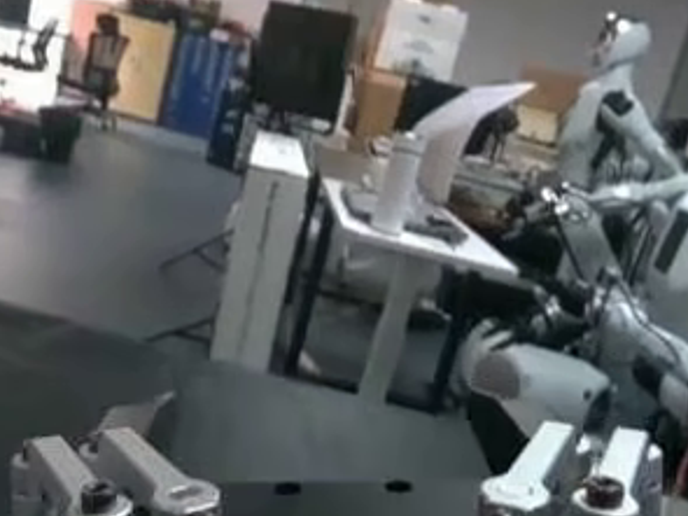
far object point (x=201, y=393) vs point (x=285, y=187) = point (x=285, y=187)
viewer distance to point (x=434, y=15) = 20 feet
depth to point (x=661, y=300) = 6 feet
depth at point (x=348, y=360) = 10 feet
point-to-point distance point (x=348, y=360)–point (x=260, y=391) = 7 feet
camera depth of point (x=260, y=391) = 2 feet
